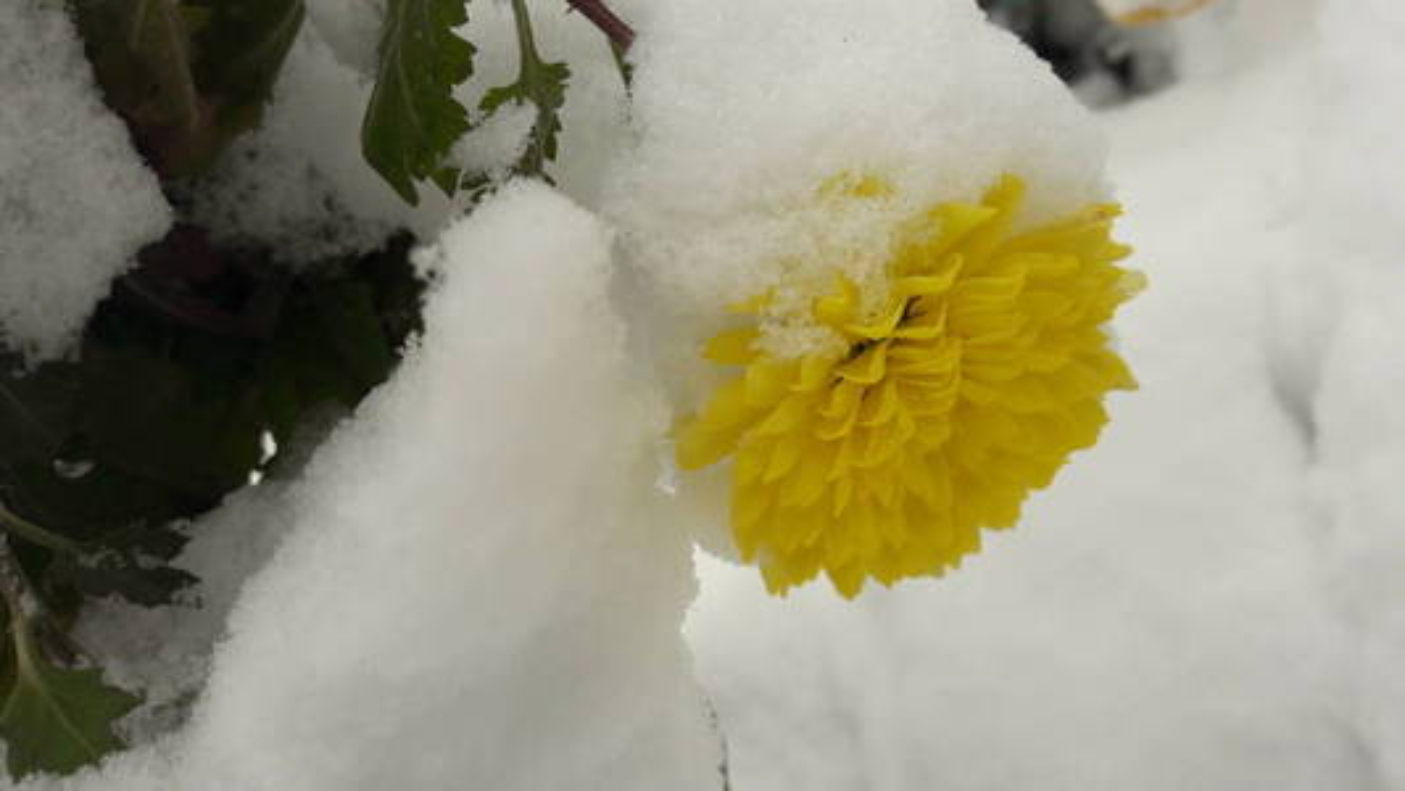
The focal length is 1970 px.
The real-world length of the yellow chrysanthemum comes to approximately 5.7 centimeters.
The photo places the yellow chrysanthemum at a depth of 23.2 centimeters.
